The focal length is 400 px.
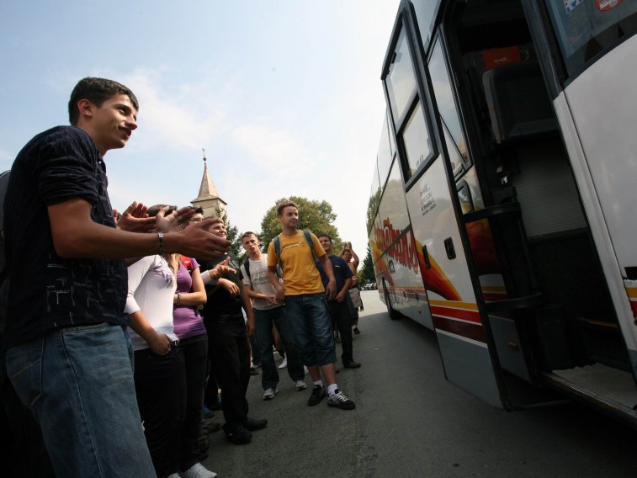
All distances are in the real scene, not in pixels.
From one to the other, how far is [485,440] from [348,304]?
12.0 ft

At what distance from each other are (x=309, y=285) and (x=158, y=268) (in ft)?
6.75

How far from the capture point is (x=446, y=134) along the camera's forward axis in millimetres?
3332

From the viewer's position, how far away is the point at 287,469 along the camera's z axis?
2.95m

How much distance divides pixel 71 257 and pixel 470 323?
2.28 meters

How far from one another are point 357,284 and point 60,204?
8.84 meters

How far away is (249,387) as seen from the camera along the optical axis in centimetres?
583

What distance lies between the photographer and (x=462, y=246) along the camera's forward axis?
2460 millimetres

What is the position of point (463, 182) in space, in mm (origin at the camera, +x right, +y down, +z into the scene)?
(1122, -440, 3052)

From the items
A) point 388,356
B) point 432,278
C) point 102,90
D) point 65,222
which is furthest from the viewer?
point 388,356

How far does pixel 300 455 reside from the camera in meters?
3.13

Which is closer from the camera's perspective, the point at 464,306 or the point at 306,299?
the point at 464,306

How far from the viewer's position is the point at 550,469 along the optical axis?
2.31 metres

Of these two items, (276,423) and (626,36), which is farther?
(276,423)

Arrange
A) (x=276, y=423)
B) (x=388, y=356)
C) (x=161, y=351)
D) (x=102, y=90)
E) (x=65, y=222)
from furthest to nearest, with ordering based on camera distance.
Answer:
(x=388, y=356) > (x=276, y=423) > (x=161, y=351) > (x=102, y=90) > (x=65, y=222)

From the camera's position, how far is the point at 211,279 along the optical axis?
146 inches

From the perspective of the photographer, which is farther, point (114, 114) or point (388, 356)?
point (388, 356)

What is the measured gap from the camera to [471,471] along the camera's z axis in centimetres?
245

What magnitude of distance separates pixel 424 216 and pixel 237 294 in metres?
1.98

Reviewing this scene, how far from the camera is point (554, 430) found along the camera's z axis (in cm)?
281

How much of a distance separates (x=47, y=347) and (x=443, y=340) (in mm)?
2687

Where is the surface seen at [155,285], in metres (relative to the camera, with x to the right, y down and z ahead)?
(-1.10, 0.32, 2.69)

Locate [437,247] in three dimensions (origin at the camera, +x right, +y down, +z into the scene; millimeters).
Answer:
(895, 66, 2949)
